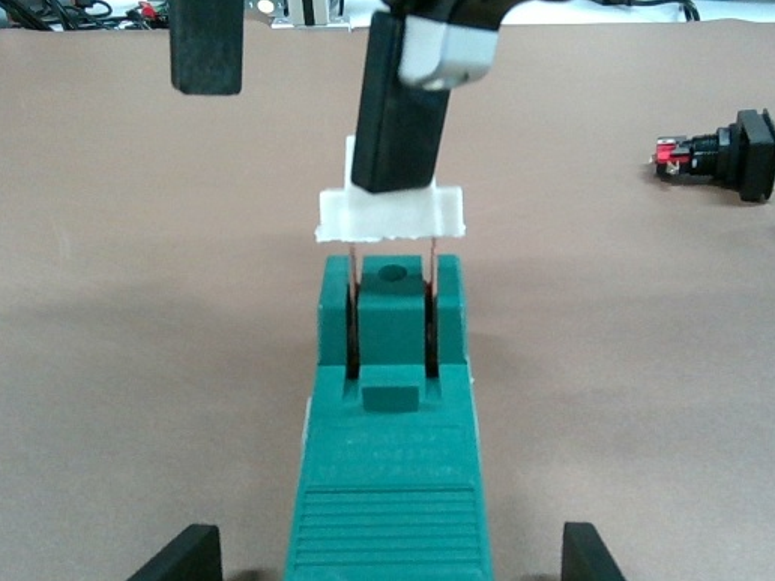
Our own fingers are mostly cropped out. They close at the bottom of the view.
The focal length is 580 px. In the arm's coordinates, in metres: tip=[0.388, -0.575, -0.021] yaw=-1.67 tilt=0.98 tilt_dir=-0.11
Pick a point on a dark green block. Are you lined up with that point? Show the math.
Dark green block: pixel (388, 482)
Spot straight below the gripper: (388, 556)
Offset right in the image ≈ 0.002 m
Offset up in the image ≈ -0.006 m, ignoring height (the point only appears above the landing spot because of the viewpoint)
Image right, in the arm's axes = (cos(yaw), sin(yaw)) = (cos(-1.67), sin(-1.67)) = (-0.099, -0.995)
Image up, in the arm's axes = (-sin(yaw), cos(yaw)) = (0.995, -0.099)
Move = offset right × image right + offset up × image up = 0.002 × (-0.099, -0.995) + (-0.006) × (0.995, -0.099) = (-0.006, -0.001) m
Goal = tip + move = (0.388, -0.575) + (-0.006, -0.001) = (0.382, -0.576) m
Distance to move = √((-0.006)² + (-0.001)²) = 0.006 m
Lined up (within 0.02 m)? 0.006 < 0.02, so yes
